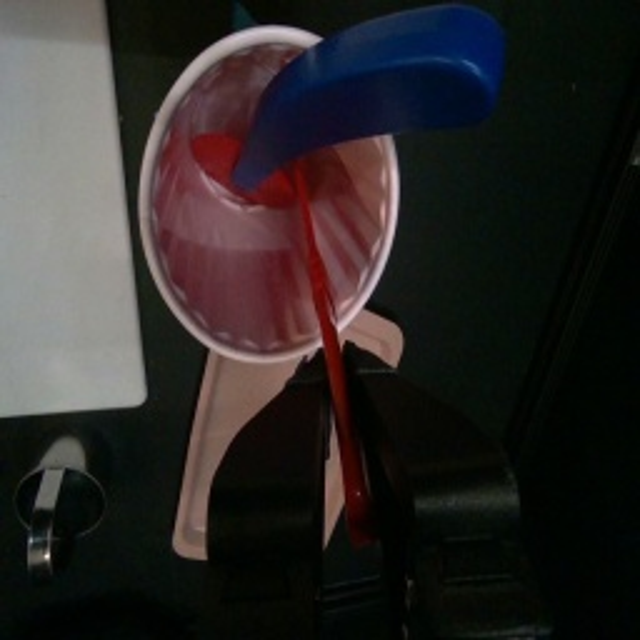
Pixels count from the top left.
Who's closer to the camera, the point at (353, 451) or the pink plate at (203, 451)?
the point at (353, 451)
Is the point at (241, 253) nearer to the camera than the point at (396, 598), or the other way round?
the point at (396, 598)
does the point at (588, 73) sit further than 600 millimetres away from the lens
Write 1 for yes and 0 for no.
0
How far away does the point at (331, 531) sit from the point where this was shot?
406 millimetres
